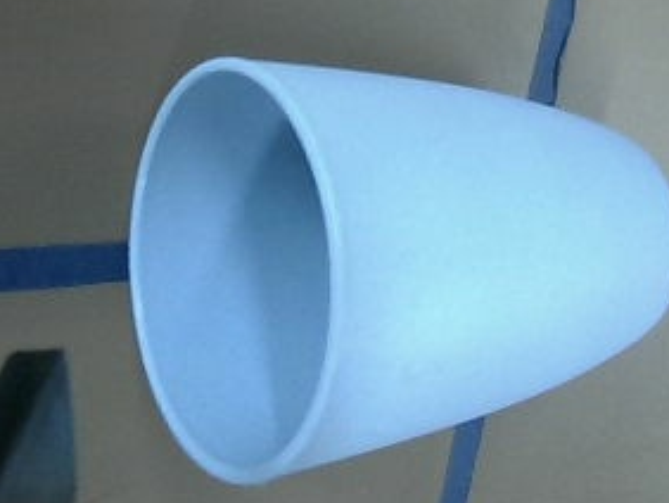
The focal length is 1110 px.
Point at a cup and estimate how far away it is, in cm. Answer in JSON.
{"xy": [378, 257], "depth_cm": 18.2}
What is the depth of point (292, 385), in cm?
23.4
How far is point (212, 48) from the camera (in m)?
0.241
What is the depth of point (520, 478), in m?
0.328
